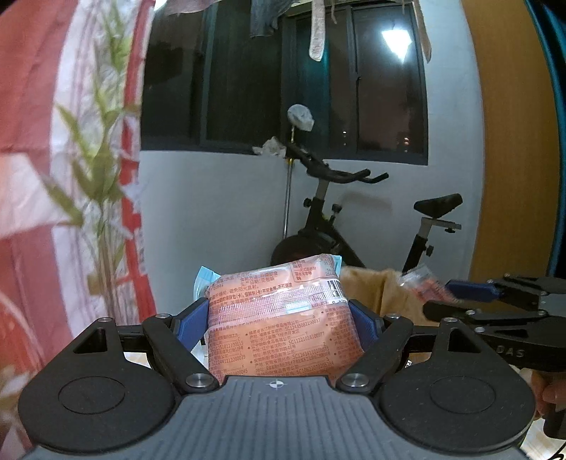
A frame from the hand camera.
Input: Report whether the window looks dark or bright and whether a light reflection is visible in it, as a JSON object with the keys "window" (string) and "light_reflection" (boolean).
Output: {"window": "dark", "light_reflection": true}
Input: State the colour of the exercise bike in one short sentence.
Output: The exercise bike is black.
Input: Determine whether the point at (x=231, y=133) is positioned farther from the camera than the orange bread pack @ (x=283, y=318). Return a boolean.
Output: true
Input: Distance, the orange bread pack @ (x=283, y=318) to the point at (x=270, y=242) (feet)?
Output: Just about 5.1 ft.
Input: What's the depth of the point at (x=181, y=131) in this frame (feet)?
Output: The camera is 4.0 ft from the point at (x=181, y=131).
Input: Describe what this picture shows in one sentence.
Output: A black gripper holds a plastic-wrapped package in front of a cardboard box, in a room with an exercise bike, a window, a patterned curtain and clothes hanging overhead, while another robotic gripper reaches in from the right.
